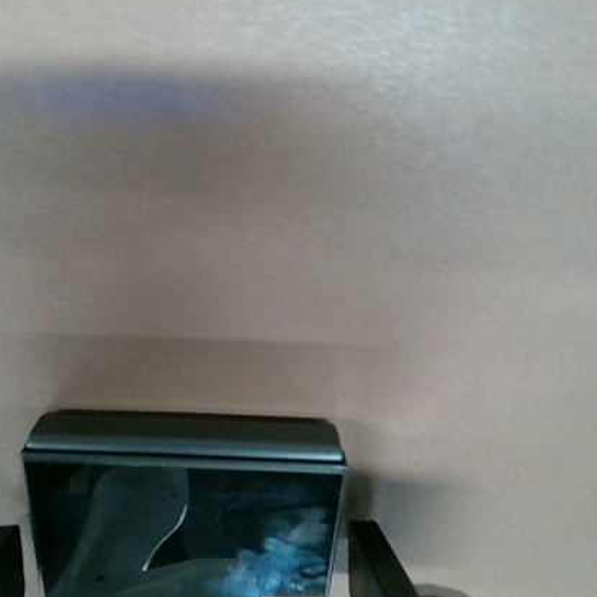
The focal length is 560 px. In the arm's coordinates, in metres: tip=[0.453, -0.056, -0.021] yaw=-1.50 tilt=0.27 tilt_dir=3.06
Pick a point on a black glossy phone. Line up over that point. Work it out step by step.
Black glossy phone: pixel (185, 559)
Going straight down, the gripper lands at: (185, 533)
Error right in the picture ≈ 0.002 m
Error up in the picture ≈ 0.019 m, ignoring height (the point only appears below the landing spot because of the viewpoint)
Picture right, in the arm's axes = (cos(yaw), sin(yaw)) = (cos(-1.50), sin(-1.50)) = (0.071, -0.997)
Picture up, in the arm's axes = (-sin(yaw), cos(yaw)) = (0.997, 0.071)
Move = error right * picture right + error up * picture up = 0.002 * (0.071, -0.997) + 0.019 * (0.997, 0.071) = (0.019, -0.001) m
New position = tip + move = (0.453, -0.056) + (0.019, -0.001) = (0.472, -0.057) m
Distance to move = sqrt(0.019^2 + (-0.001)^2) = 0.019 m
Lined up before moving (within 0.02 m)? 0.019 < 0.02, so yes
